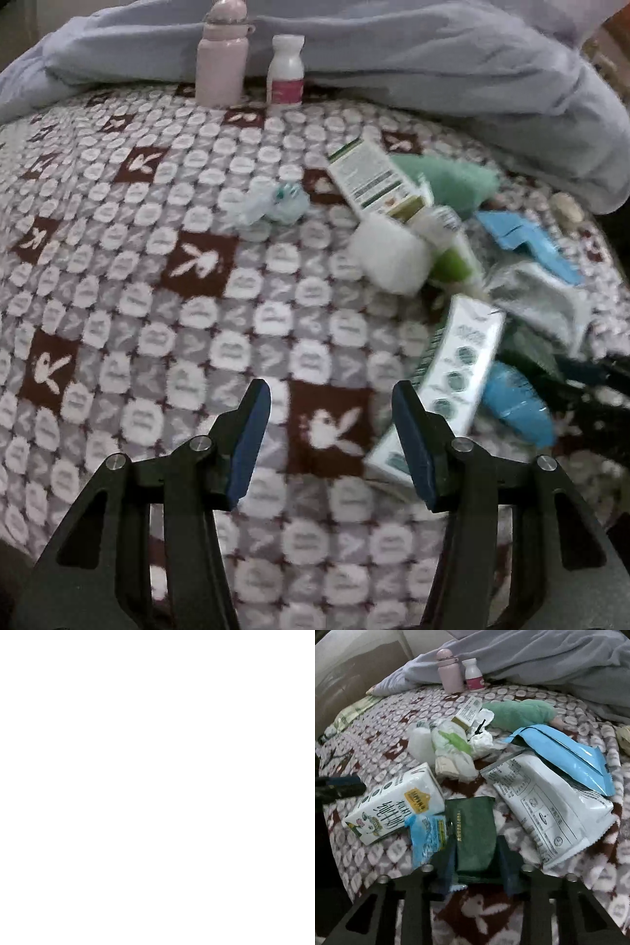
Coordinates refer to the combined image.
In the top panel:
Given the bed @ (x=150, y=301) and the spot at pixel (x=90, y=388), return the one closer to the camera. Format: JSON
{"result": "spot at pixel (x=90, y=388)"}
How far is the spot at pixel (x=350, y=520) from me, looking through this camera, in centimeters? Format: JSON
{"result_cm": 13.4}
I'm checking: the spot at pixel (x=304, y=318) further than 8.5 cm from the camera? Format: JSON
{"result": true}
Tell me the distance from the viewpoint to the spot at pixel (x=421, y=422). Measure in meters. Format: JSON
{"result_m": 0.089}
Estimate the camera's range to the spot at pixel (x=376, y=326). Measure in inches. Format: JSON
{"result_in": 7.9}
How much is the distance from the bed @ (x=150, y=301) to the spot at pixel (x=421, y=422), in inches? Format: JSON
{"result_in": 7.1}
